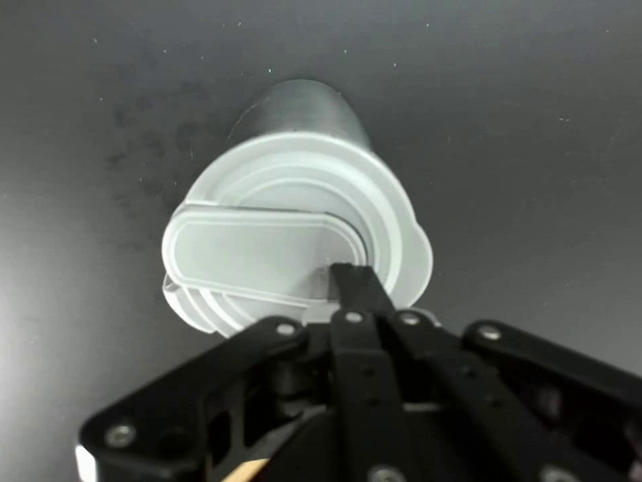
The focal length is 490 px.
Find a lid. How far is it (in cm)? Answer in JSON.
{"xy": [294, 206], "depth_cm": 17.8}
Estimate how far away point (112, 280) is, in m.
0.457
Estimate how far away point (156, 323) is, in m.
0.472
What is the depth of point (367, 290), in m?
0.148
